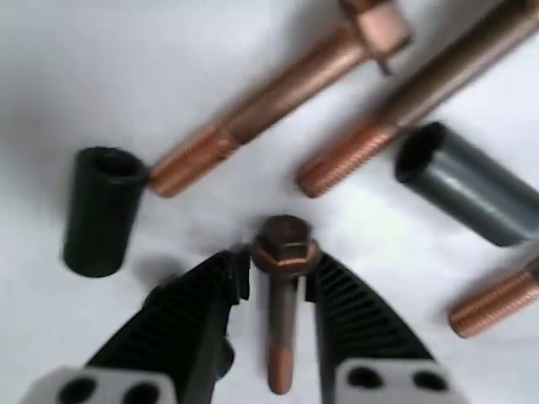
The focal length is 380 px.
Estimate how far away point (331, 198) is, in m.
0.100
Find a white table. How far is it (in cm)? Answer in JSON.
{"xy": [168, 67], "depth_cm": 8.9}
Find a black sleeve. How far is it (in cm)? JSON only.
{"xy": [101, 211], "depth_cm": 9.3}
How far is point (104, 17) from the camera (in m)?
0.085
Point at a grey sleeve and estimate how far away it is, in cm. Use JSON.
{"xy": [472, 194], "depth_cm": 8.0}
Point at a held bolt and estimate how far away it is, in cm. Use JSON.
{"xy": [282, 327], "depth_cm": 11.7}
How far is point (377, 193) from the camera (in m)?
0.099
